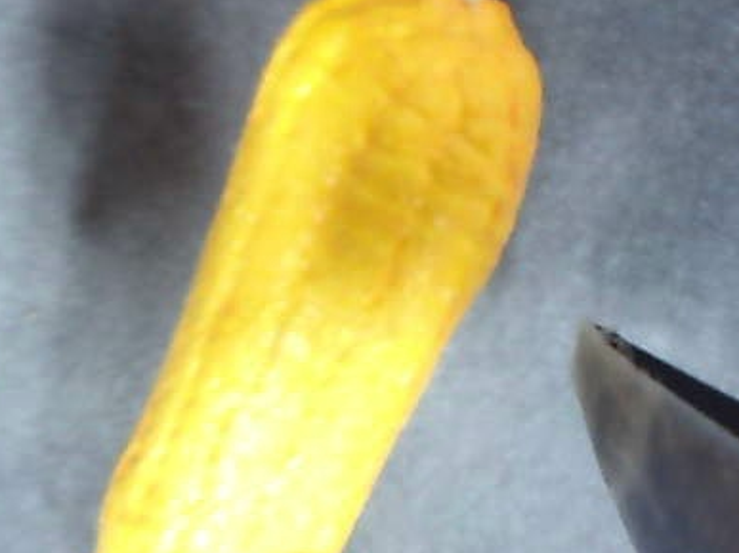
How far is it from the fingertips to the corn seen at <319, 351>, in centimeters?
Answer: 1.1 cm
